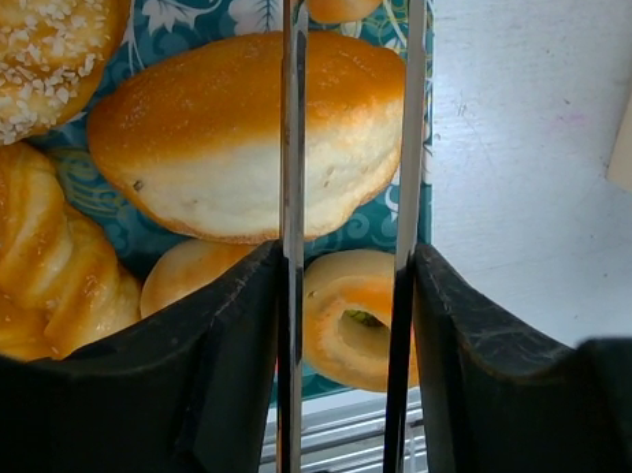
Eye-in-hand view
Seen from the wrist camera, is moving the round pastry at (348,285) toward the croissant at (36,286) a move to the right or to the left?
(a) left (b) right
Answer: a
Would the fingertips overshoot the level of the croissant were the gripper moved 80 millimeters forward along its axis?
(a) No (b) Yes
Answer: b
